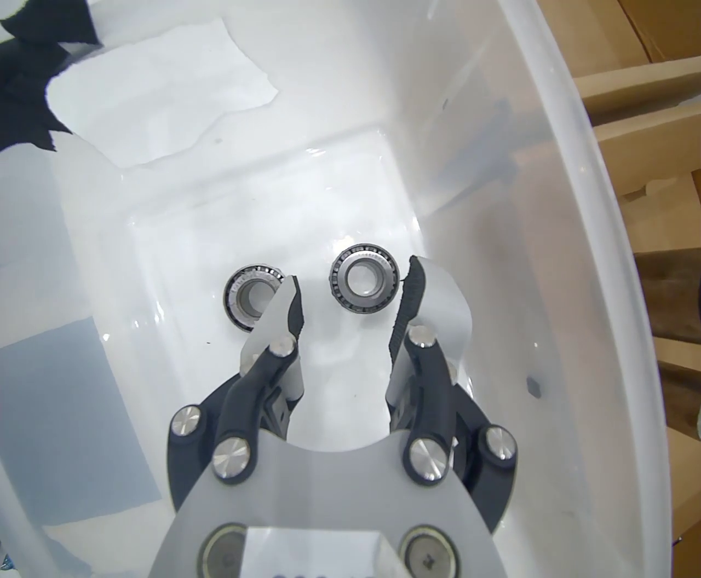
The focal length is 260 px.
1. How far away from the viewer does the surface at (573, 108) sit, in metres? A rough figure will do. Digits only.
0.06
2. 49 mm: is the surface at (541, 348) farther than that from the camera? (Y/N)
Y
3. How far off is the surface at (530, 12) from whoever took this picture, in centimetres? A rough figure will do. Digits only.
6
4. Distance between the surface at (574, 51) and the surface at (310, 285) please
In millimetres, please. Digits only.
238
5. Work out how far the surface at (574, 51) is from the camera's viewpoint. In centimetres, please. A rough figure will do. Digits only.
16
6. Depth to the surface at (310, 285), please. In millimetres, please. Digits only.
156
